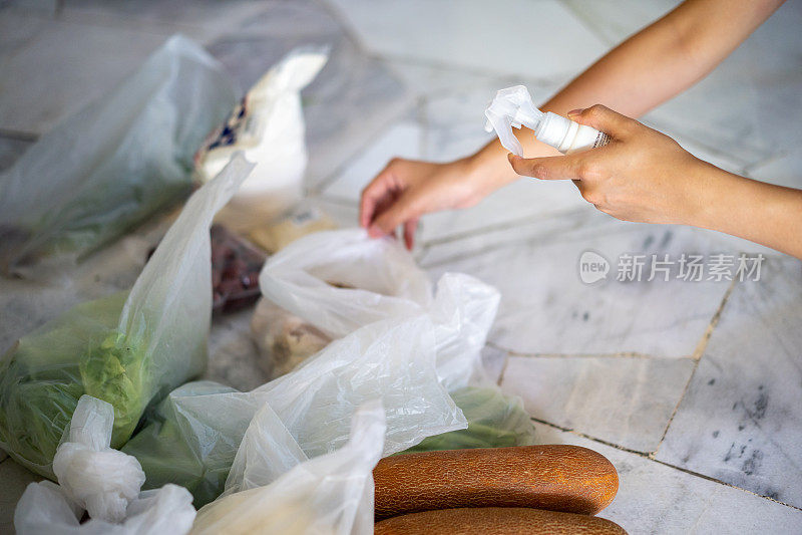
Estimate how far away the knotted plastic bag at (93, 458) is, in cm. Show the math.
Edges: (112, 407), (69, 499)
Real size: about 10.1 cm
Apparent size = sqrt((112 - 69)^2 + (499 - 407)^2) = 102 px
Focal length: about 690 px
Depth = focal length * real size / apparent size = 690 * 10.1 / 102 = 68.3 cm
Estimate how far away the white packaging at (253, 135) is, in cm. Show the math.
Edges: (287, 54), (254, 227)
Real size: about 32.1 cm
Apparent size = sqrt((287 - 254)^2 + (227 - 54)^2) = 176 px
Depth = focal length * real size / apparent size = 690 * 32.1 / 176 = 125.8 cm
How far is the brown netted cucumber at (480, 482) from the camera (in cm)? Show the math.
Edges: (374, 485), (618, 478)
Real size: about 27.1 cm
Apparent size = sqrt((618 - 374)^2 + (485 - 478)^2) = 244 px
Depth = focal length * real size / apparent size = 690 * 27.1 / 244 = 76.6 cm
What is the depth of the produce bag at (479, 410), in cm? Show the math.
Edges: (408, 448), (532, 441)
Real size: about 17.1 cm
Apparent size = sqrt((532 - 408)^2 + (448 - 441)^2) = 124 px
Depth = focal length * real size / apparent size = 690 * 17.1 / 124 = 95.2 cm
